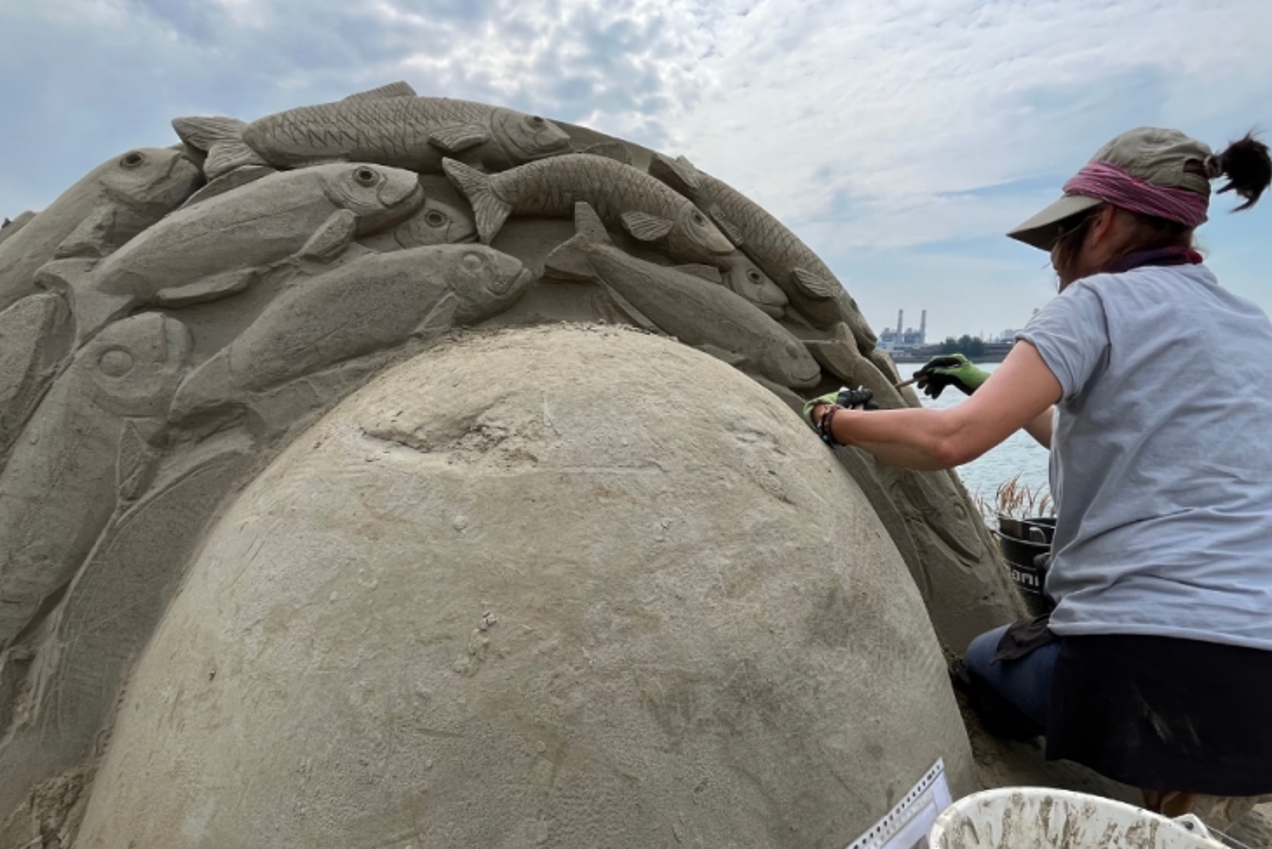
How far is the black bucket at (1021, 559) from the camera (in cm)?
302.3
